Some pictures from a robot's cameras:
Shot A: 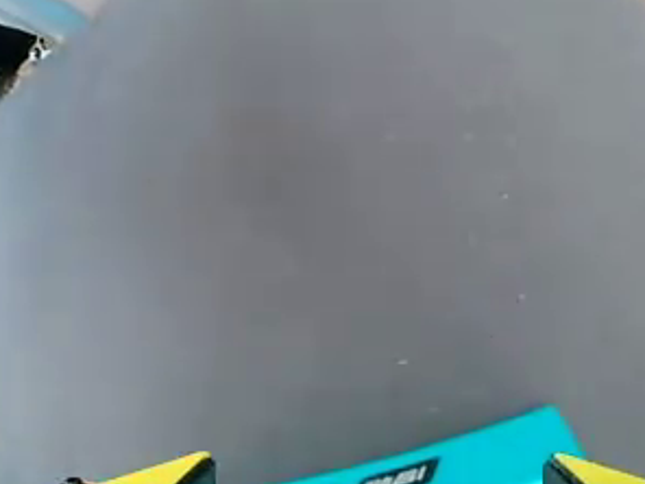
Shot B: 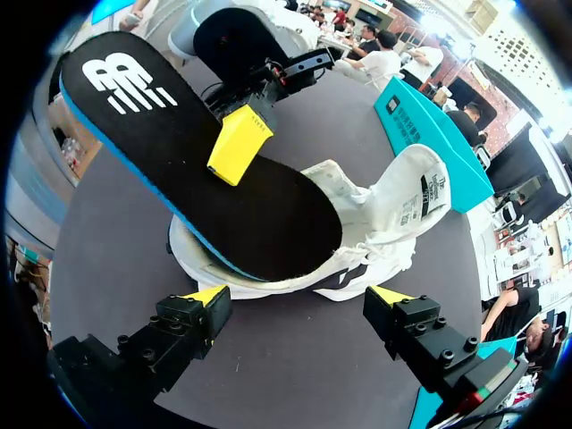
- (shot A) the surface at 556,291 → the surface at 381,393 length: 149 mm
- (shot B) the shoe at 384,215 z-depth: 148 mm
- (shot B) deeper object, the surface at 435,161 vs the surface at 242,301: The surface at 242,301
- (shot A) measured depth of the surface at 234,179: 405 mm
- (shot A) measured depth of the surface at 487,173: 326 mm
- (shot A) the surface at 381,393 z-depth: 328 mm
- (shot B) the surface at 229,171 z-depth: 91 mm
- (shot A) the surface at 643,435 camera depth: 252 mm
